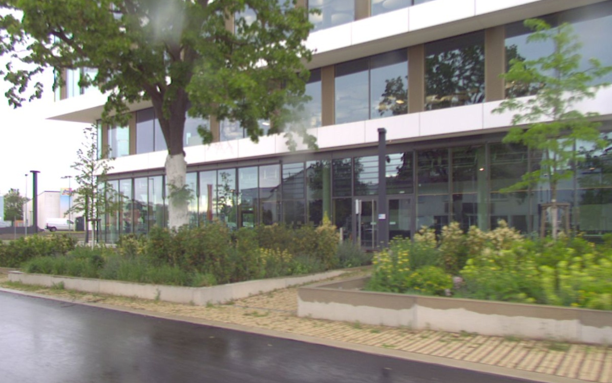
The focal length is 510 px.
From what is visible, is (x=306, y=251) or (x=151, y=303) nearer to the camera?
(x=151, y=303)

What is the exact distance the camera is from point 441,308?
7211mm

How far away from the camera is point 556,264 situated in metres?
8.01

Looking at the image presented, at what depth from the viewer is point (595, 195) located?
2113 cm

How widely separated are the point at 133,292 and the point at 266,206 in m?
63.1

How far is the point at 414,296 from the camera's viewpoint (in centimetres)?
889

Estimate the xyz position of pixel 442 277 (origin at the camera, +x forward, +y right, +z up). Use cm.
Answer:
(962, 248, -155)

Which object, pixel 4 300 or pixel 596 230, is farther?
pixel 596 230

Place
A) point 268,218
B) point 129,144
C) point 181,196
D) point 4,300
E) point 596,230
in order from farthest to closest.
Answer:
point 268,218, point 129,144, point 596,230, point 181,196, point 4,300

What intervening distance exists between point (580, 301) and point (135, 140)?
33279mm

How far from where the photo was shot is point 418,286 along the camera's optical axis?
9.70 m

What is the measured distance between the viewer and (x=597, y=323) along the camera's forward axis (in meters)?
6.32

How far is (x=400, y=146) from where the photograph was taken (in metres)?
25.3

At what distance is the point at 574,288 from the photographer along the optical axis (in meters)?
7.00

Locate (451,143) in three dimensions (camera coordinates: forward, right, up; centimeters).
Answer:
(2394, 644, 206)

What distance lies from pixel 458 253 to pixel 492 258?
5.92ft

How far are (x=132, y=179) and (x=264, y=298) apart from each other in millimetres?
27181

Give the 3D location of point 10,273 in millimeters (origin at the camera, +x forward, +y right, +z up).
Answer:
(15940, -9813, -2615)

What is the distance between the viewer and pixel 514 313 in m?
6.77

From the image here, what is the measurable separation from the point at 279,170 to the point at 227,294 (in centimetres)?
1889

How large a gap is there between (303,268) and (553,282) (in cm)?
742

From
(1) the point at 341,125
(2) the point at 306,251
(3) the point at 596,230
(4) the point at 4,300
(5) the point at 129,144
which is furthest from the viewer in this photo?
(5) the point at 129,144

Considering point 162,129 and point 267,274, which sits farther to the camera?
point 162,129
